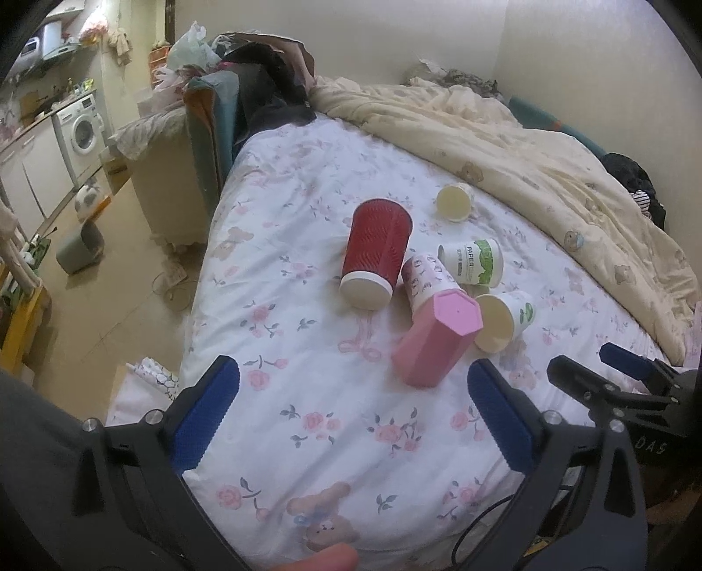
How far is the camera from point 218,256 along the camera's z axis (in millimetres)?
328

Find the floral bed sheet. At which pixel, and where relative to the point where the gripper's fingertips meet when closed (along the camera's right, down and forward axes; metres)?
[307,395], offset (-0.041, 0.071, 0.103)

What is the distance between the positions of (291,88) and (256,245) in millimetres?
987

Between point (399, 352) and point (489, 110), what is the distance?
4.417 ft

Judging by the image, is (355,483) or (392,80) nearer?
(355,483)

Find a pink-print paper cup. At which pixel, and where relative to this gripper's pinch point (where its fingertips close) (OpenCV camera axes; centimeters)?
(428, 275), offset (8.5, -4.3, 16.4)

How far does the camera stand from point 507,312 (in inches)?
10.21

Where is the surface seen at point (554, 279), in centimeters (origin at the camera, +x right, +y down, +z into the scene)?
(37.4, -0.5, 39.8)

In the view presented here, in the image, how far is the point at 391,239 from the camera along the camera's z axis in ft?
1.032

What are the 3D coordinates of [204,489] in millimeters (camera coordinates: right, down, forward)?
(-115, 161, 139)

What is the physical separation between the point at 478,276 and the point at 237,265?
312 millimetres

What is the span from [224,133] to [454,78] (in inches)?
57.99

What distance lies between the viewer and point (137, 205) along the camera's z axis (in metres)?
1.156

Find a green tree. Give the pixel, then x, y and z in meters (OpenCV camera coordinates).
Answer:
[483, 265], at (0.174, -0.022, 0.329)

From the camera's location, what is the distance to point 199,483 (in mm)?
141

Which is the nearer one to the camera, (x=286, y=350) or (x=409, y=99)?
(x=286, y=350)

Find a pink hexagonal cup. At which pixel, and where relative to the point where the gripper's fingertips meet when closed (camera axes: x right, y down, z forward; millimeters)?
(437, 341), offset (72, 15, 88)

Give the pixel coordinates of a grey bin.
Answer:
(81, 246)

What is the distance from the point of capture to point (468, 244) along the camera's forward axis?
344mm

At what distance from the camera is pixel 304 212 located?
406 millimetres

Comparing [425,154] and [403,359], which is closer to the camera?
[403,359]

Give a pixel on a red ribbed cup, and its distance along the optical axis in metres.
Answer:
(377, 253), 0.300 metres

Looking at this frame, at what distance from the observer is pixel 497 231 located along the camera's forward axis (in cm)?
47.2
